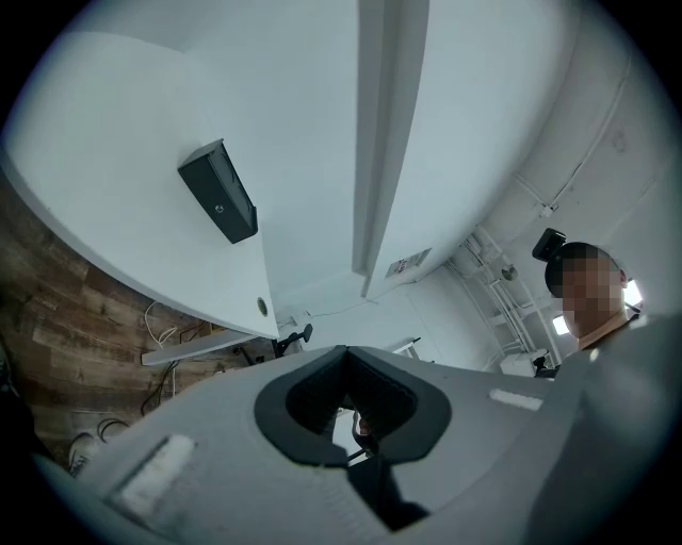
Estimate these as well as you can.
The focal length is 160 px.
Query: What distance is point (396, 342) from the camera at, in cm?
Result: 199.4 cm.
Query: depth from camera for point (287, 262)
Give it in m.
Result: Looks like 1.140 m.
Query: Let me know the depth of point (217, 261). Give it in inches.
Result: 12.1 in from the camera.
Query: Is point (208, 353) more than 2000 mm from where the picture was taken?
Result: No
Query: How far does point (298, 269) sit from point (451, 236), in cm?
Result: Straight line: 166.3 cm.
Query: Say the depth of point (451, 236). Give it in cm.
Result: The camera is 159.9 cm from point (451, 236).
